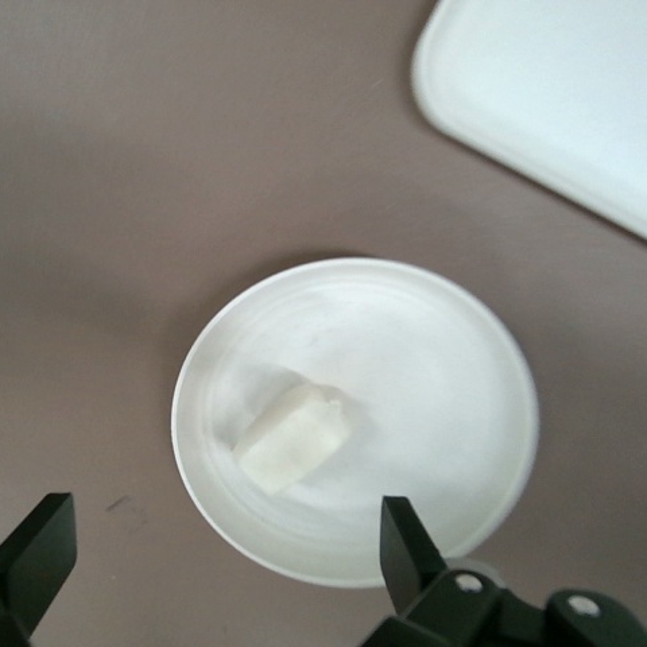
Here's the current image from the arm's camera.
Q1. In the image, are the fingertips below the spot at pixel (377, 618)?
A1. No.

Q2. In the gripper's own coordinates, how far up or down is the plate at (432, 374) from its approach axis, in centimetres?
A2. It's 2.6 cm up.

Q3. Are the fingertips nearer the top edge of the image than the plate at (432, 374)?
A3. No.

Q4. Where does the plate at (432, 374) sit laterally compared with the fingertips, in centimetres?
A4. Something like 10.5 cm to the right.

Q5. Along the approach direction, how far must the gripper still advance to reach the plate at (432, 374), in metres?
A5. The plate at (432, 374): 0.127 m.

